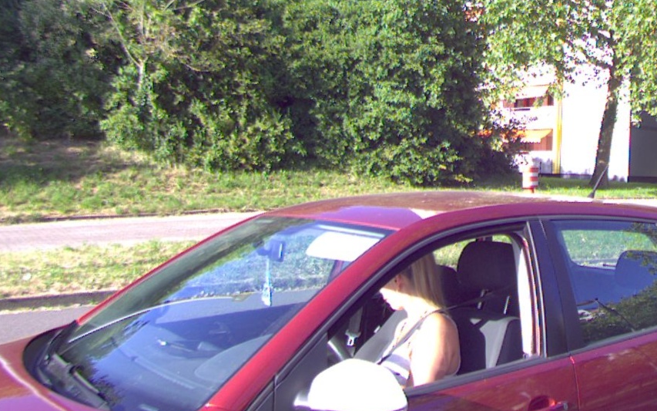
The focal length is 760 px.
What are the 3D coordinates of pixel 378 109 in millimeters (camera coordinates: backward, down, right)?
(-21690, -2620, 1437)

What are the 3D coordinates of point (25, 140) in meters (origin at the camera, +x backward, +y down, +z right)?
(-19.97, -1.52, -7.13)

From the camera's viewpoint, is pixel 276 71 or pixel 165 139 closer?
pixel 165 139

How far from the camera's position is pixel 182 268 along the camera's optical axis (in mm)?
3165

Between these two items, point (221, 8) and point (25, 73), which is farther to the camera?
point (221, 8)

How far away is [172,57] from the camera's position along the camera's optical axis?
20176 mm

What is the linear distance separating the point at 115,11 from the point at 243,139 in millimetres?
4424

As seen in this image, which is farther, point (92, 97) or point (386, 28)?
point (386, 28)

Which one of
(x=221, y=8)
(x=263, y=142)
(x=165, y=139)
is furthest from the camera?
(x=221, y=8)

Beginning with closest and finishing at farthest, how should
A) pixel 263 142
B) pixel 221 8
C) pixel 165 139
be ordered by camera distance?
1. pixel 165 139
2. pixel 263 142
3. pixel 221 8

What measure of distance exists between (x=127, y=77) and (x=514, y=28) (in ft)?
33.8

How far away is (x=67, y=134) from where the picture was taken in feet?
67.7

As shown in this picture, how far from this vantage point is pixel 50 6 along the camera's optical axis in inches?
818

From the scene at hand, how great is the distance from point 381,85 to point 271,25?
368cm

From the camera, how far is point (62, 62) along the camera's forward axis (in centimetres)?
2084

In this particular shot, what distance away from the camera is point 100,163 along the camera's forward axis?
19221 millimetres

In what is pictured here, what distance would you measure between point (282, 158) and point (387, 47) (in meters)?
4.41

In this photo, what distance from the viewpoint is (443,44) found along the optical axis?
22.5 m

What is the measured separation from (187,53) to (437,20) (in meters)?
7.46

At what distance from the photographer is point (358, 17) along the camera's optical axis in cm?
2319

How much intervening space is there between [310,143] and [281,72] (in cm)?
213

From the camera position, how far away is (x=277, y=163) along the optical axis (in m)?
21.3

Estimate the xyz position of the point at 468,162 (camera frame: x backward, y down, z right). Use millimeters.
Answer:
(-23316, -1291, 4327)
